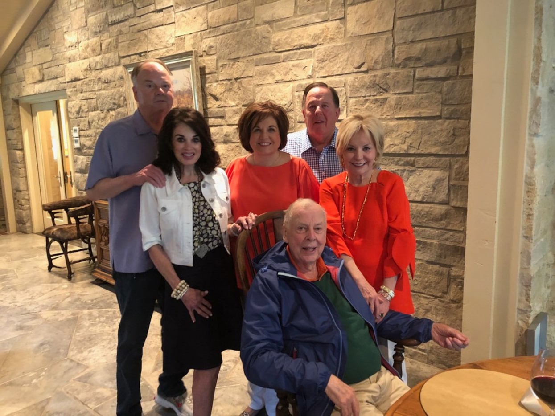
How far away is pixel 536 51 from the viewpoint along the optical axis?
1789mm

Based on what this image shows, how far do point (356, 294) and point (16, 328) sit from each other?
9.95ft

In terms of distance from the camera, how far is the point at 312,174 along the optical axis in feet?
6.57

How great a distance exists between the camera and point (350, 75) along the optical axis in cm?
256

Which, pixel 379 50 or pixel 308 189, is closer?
pixel 308 189

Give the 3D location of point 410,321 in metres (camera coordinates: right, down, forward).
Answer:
(0.47, 0.40, 1.50)

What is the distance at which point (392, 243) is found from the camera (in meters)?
1.65

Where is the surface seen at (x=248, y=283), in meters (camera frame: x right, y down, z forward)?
(-0.12, 0.31, 1.74)

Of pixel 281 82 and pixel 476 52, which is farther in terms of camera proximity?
pixel 281 82

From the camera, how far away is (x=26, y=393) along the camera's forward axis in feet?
8.13

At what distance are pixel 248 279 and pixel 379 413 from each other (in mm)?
700

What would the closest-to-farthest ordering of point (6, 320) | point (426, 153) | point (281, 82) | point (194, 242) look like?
point (194, 242)
point (426, 153)
point (281, 82)
point (6, 320)

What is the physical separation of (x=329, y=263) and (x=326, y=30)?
1.71 meters

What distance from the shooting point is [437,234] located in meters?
2.31

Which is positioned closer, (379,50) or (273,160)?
(273,160)

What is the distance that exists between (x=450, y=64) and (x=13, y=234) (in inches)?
267

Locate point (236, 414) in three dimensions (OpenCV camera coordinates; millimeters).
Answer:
(-214, 1093, 2248)

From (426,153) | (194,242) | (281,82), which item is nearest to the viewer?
(194,242)

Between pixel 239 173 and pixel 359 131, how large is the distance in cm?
64

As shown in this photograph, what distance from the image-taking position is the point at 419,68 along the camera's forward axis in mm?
2266

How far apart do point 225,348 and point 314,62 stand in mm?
1841

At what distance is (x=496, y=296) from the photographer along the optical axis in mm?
2006

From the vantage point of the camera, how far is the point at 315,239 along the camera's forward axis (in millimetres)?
1442
